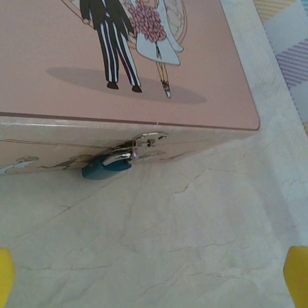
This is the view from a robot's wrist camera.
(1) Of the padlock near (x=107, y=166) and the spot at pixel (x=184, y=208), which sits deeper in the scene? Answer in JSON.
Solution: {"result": "spot at pixel (x=184, y=208)"}
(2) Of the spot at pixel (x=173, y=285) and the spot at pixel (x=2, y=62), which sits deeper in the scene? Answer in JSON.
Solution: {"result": "spot at pixel (x=173, y=285)"}
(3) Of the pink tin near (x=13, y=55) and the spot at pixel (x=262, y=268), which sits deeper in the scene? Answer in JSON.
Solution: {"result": "spot at pixel (x=262, y=268)"}
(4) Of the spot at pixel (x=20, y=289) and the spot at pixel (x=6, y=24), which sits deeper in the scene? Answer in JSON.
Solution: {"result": "spot at pixel (x=20, y=289)"}
